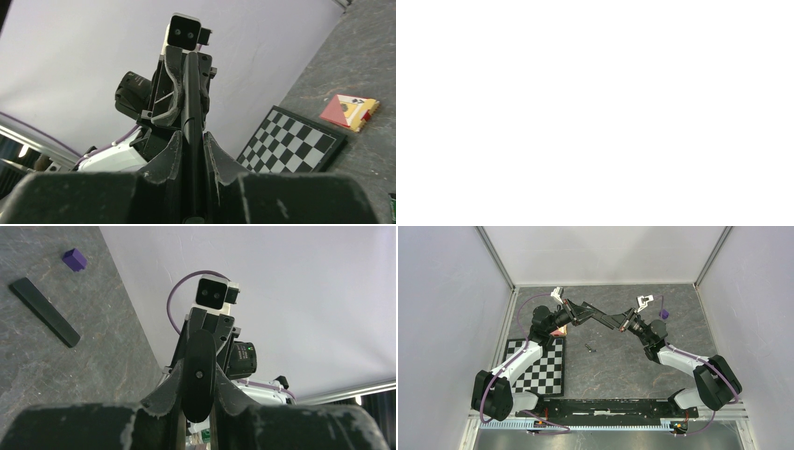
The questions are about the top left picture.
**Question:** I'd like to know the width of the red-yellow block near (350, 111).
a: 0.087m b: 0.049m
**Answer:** a

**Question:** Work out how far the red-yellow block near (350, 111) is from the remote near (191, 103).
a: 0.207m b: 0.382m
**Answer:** b

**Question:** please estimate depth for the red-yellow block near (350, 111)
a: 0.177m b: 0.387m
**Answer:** b

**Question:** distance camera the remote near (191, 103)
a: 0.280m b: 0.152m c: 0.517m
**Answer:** b

